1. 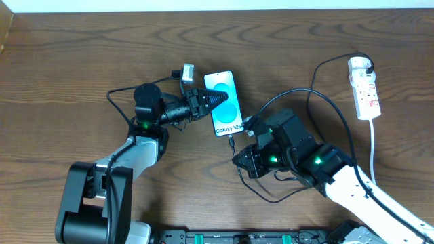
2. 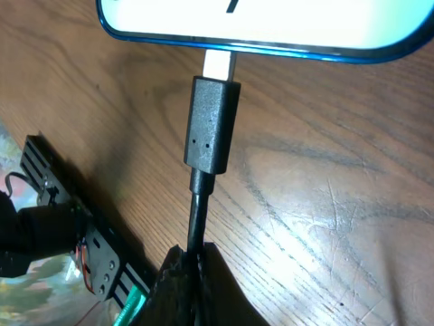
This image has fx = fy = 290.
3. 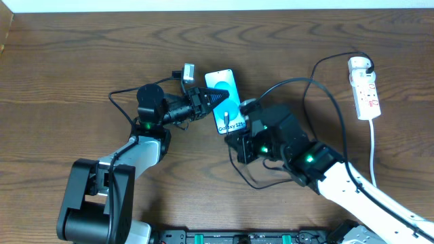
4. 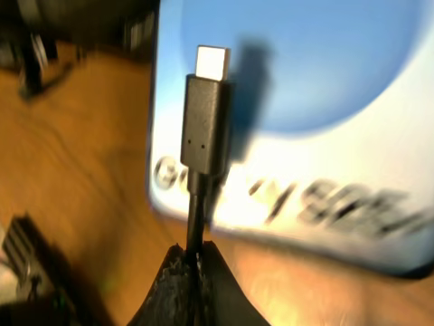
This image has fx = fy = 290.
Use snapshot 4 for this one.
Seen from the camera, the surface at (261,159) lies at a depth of 7.6 cm.
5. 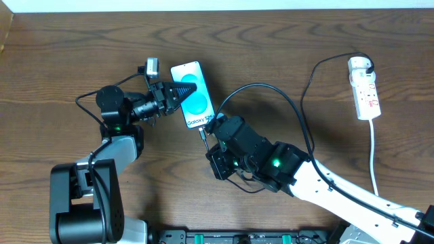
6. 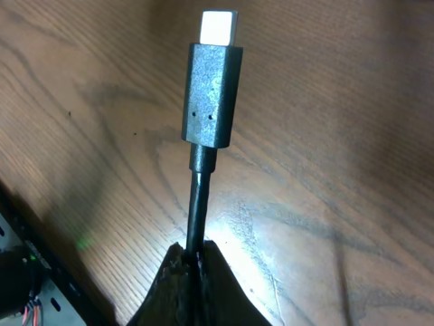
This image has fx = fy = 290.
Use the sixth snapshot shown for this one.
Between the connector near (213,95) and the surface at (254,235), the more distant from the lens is the surface at (254,235).
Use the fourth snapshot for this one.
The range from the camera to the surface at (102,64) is 41.9 cm.
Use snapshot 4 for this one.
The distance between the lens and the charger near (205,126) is 7.1 cm.
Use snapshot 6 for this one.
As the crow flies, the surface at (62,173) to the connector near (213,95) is 29.6 cm.
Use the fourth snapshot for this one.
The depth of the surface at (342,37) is 6.7 cm.
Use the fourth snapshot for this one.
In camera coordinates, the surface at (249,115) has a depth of 7.7 cm.
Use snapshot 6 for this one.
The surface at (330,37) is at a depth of 23.6 cm.
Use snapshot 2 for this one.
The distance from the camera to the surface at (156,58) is 31.2 cm.
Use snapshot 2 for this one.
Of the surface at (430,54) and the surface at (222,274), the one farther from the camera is the surface at (430,54).
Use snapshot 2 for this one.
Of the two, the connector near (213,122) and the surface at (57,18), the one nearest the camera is the connector near (213,122).
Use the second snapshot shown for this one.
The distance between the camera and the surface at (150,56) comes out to 31.7 cm.
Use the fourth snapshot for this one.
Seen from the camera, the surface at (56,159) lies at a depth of 44.1 cm.
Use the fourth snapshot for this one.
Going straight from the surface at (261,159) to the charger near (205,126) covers 1.7 cm.
